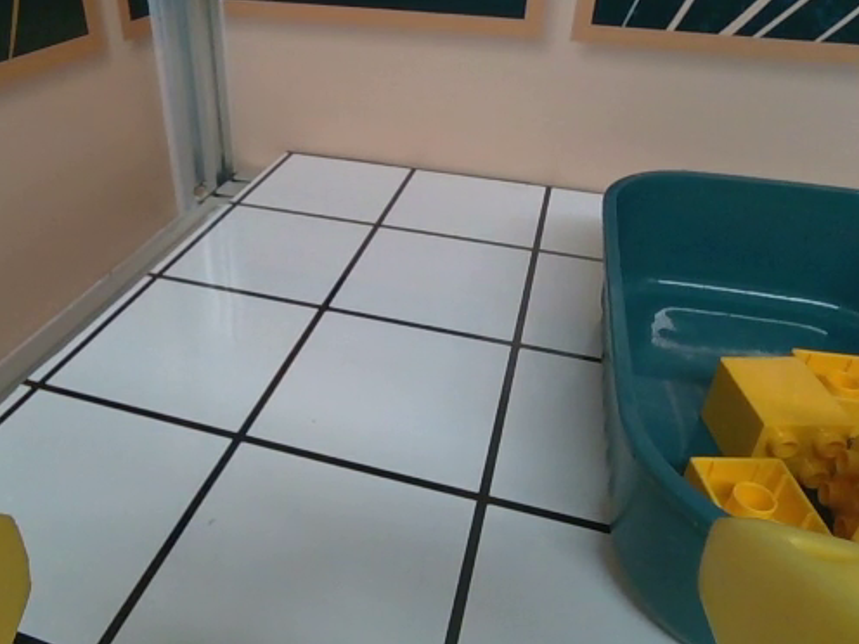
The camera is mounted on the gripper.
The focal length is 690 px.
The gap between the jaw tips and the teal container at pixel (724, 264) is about 33.0 centimetres.
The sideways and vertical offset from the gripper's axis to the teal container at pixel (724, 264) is 19.1 centimetres right and 6.8 centimetres down.
